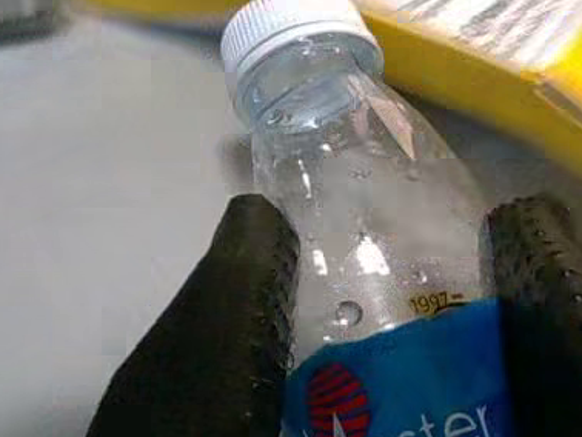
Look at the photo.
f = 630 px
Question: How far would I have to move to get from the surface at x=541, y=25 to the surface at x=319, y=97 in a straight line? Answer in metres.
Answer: Best guess: 0.061 m.

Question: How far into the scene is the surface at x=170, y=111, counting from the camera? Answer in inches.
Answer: 6.4 in or so.

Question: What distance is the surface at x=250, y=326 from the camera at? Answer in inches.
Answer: Estimated at 2.9 in.

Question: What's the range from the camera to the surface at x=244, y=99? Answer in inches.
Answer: That's 4.7 in.

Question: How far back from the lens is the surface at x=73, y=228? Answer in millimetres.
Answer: The surface at x=73, y=228 sits about 144 mm away.

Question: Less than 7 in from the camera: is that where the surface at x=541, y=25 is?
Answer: Yes

